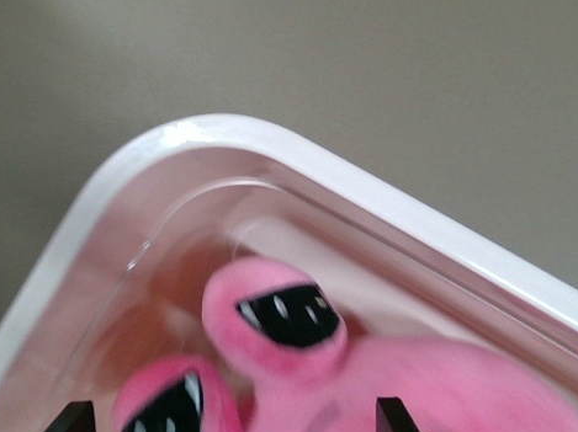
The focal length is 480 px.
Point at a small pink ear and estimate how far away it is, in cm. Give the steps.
Pixel: (253, 281)
Edges: (229, 263), (312, 380)
Size in the image = √((312 − 229)² + (380 − 263)²) = 143 px
Actual size ≈ 6.8 cm
Distance = focal length × actual size / size in the image = 480 × 6.8 / 143 = 22.8 cm
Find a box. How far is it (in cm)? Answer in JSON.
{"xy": [206, 190], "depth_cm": 22.0}
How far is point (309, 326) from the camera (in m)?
0.22
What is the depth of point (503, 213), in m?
0.29
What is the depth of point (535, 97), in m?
0.29
